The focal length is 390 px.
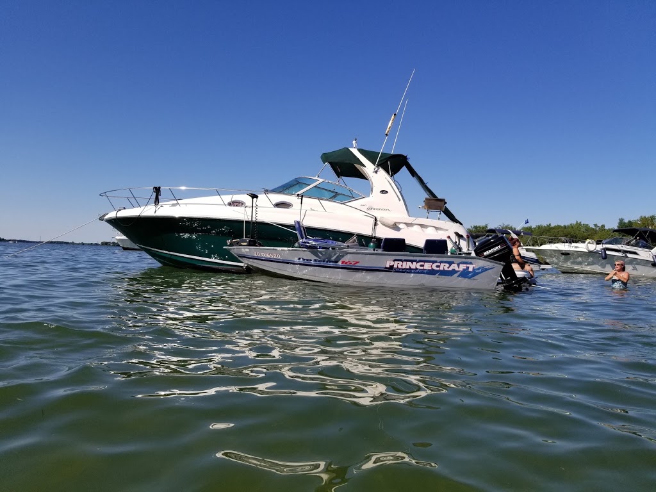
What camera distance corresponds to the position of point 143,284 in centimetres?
857

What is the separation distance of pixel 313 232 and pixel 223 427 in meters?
9.78

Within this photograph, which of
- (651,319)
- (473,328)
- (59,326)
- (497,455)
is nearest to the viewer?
(497,455)

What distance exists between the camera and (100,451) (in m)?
1.87

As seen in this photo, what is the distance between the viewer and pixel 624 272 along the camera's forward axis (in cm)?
1194

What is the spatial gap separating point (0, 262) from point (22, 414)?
16.2 m

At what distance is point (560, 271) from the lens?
2330cm

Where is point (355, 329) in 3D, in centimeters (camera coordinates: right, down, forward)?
(33, 102, 470)

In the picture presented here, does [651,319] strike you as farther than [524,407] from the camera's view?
Yes

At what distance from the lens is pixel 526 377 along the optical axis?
10.6 ft

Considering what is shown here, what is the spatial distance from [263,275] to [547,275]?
1645 cm

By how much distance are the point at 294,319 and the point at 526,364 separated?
2.81 meters

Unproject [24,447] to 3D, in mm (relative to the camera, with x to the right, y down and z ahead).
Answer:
(-1490, 987, 1890)

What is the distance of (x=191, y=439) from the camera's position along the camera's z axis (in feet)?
6.57

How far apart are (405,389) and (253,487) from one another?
1.43m

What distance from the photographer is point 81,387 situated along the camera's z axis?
8.50 feet

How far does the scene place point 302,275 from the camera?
9.95 metres

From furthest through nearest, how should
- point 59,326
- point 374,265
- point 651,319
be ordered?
point 374,265, point 651,319, point 59,326

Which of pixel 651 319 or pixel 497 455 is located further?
pixel 651 319

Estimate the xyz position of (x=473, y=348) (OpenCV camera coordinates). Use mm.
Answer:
(1533, 1081, 4055)

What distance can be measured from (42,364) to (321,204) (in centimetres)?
969

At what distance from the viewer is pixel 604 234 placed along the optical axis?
46562 millimetres

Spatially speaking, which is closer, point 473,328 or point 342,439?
point 342,439
